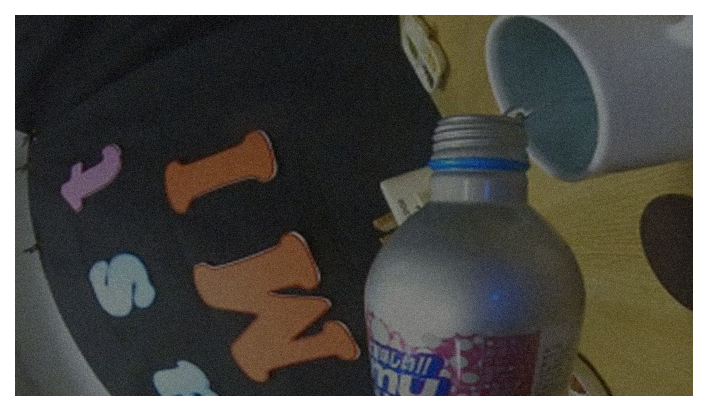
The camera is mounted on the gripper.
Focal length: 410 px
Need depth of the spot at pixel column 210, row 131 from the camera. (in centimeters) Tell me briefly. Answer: I'd say 76.7 centimetres.
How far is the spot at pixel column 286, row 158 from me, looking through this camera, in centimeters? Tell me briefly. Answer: Close to 76.0 centimetres.
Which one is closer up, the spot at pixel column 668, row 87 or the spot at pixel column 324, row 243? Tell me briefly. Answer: Closer: the spot at pixel column 668, row 87
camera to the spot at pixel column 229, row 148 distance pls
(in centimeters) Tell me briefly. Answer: The camera is 76.6 centimetres from the spot at pixel column 229, row 148.
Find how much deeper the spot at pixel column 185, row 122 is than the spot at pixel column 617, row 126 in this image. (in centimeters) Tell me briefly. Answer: About 69.0 centimetres further away.
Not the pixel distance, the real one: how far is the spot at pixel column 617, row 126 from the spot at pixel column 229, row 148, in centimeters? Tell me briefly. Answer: They're about 75.7 centimetres apart.
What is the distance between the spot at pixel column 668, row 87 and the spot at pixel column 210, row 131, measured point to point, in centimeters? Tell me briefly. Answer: That's roughly 79.3 centimetres.
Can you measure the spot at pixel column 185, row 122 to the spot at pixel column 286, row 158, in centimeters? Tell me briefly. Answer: That's roughly 24.1 centimetres.
